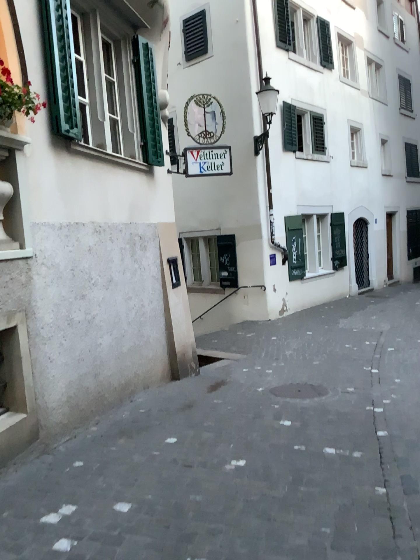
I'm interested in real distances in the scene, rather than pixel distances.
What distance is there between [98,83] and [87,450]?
3.53m

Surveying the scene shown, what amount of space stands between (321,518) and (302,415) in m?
1.90

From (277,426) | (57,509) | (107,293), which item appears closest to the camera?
(57,509)

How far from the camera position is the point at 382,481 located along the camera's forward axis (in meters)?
3.07

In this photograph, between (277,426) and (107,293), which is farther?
(107,293)

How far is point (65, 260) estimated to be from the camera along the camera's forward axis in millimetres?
4141

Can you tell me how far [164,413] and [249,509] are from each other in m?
2.07

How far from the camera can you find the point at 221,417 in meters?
4.46

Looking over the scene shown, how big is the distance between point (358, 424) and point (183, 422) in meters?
1.59

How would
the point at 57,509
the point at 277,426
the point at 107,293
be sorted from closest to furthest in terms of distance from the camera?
the point at 57,509, the point at 277,426, the point at 107,293

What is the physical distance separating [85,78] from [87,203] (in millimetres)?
1179

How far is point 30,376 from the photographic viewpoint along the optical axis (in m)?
3.57

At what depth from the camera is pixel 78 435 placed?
403 cm

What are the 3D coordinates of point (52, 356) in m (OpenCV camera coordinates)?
(-1.29, 0.68, 3.85)

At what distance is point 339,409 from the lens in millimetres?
4637

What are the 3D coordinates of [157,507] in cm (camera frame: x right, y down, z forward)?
(-30, 136, 271)

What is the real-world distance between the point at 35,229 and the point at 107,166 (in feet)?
4.93

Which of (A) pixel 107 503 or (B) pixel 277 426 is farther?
(B) pixel 277 426

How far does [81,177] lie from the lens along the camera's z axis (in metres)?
4.46

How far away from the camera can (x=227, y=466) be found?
3316 millimetres

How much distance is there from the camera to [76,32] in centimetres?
424

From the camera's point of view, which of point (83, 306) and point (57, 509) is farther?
point (83, 306)

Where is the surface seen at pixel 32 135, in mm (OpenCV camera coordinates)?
(-1435, -1126, 3793)
